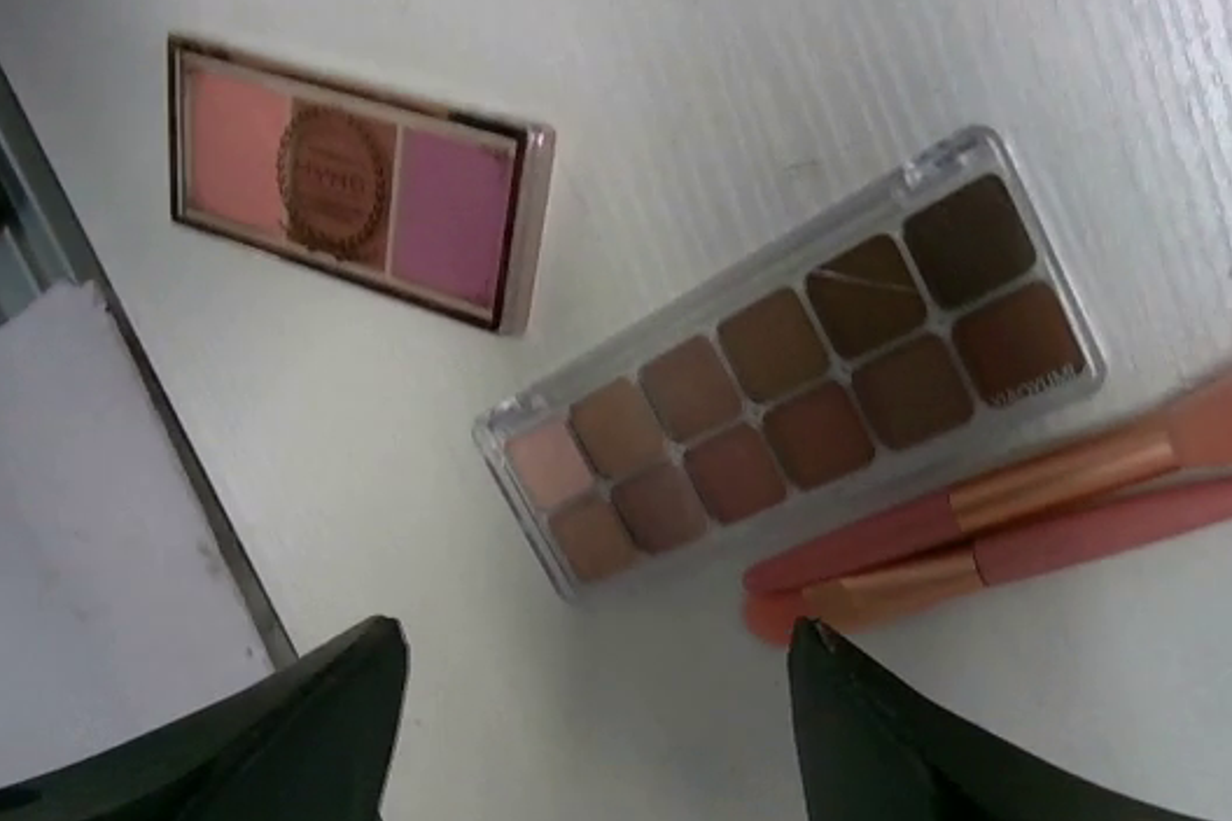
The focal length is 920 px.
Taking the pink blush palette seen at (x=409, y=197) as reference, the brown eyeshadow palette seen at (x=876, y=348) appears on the right side in the photo.
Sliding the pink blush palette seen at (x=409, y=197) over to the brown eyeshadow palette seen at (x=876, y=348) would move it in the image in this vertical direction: down.
